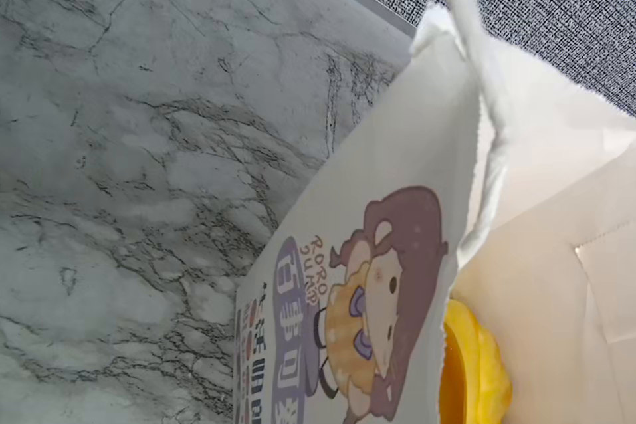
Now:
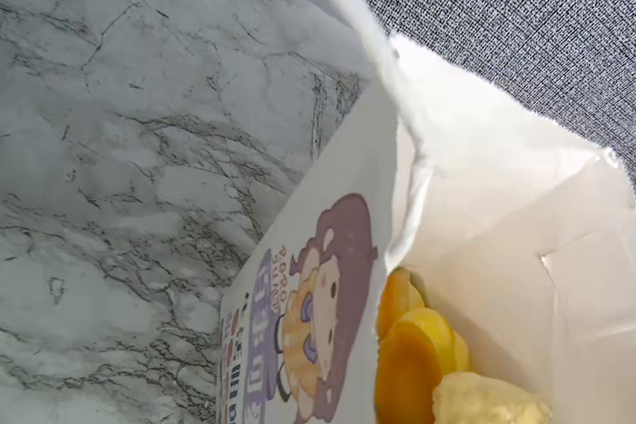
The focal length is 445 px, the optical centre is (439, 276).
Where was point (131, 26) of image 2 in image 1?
[140, 6]
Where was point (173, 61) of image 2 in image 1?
[183, 42]
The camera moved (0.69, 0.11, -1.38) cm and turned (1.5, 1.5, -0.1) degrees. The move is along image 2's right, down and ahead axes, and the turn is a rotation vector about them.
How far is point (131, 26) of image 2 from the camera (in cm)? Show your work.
In image 1: (140, 6)
Lens distortion: small, but non-square pixels can throw off triangulation
Depth by eye ≈ 34.2 cm
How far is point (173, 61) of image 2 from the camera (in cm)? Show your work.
In image 1: (183, 42)
Lens distortion: small, but non-square pixels can throw off triangulation
Depth by eye ≈ 35.4 cm
